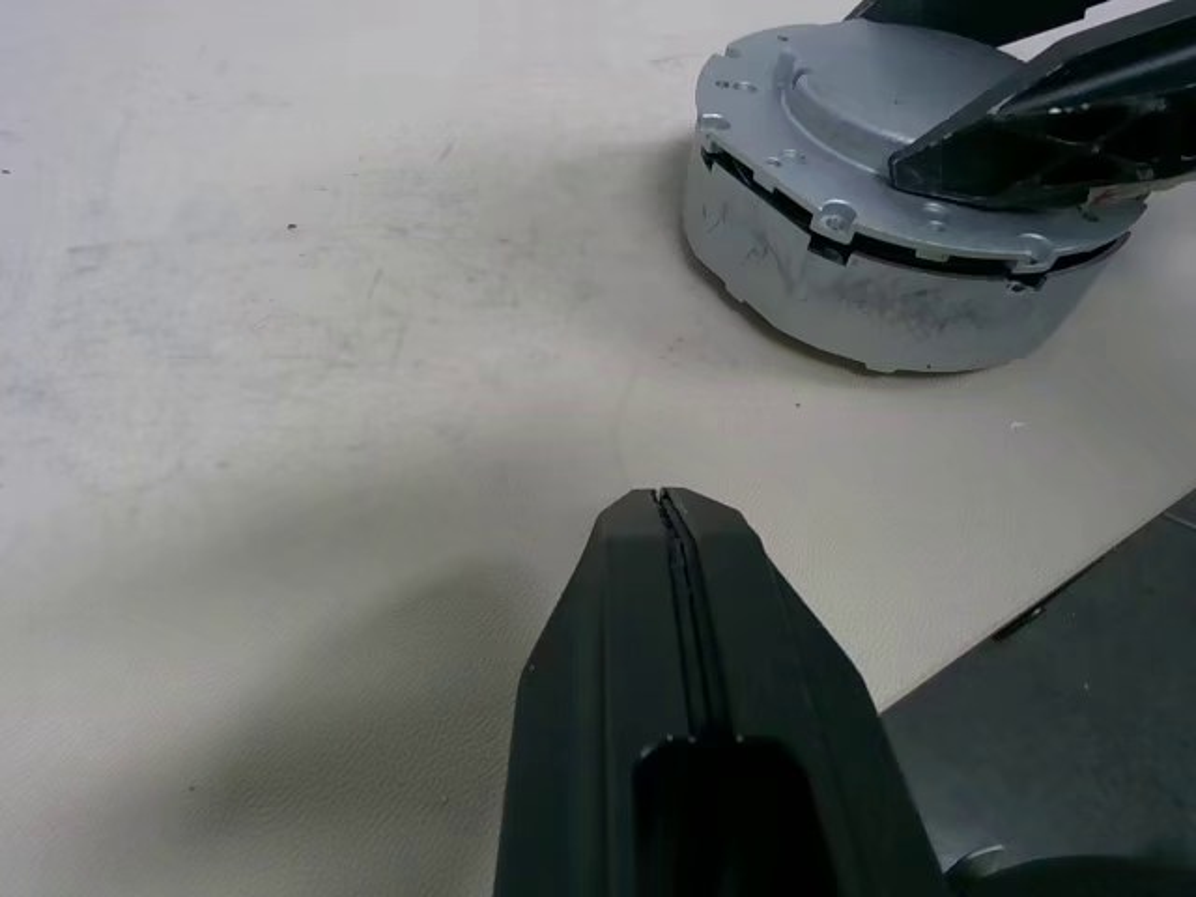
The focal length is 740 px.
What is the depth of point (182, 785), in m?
0.10
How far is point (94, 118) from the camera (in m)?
0.19
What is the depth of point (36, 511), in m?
0.12
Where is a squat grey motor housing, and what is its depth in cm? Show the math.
Position in the image: (879, 301)
Endpoints: (686, 186), (1176, 186)
Span in pixels = 1176 − 686 = 490 px
Real span ≈ 8.8 cm
Distance from the camera = focal length × real span ÷ span in pixels = 740 × 8.8 ÷ 490 = 13.3 cm
